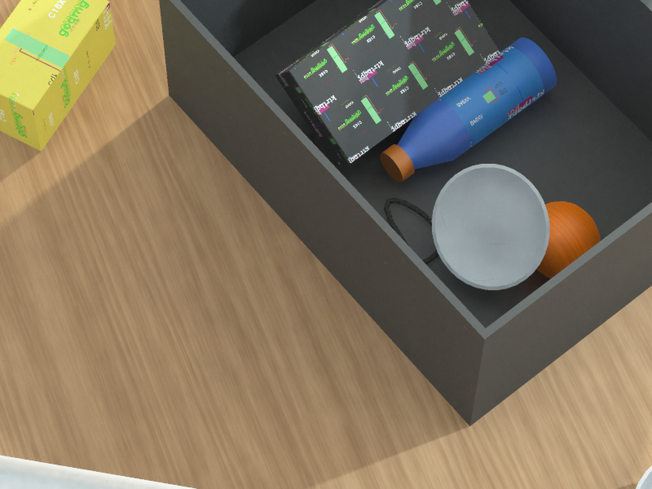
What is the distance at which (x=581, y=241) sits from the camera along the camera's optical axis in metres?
1.859

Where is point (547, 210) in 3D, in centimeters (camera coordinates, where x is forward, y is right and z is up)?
(187.2, 18.1, 2.8)

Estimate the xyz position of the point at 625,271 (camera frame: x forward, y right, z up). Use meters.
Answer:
(1.824, 0.239, -0.022)

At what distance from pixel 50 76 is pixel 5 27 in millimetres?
63

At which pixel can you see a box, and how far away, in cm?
[385, 71], 191.6 cm

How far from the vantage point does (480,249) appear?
1890mm

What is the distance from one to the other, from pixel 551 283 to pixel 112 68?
488 millimetres

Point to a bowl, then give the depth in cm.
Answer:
[491,226], 188.4 cm

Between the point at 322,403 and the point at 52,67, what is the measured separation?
1.191 ft

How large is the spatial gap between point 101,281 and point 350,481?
0.272 metres

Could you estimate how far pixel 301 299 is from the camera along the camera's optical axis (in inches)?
74.88

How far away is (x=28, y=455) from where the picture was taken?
183.7cm

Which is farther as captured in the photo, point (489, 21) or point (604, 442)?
point (489, 21)

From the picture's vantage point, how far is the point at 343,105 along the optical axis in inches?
74.94

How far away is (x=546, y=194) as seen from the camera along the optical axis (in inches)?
76.58

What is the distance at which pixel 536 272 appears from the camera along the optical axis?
191.2 cm

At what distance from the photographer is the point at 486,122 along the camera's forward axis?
1932 millimetres
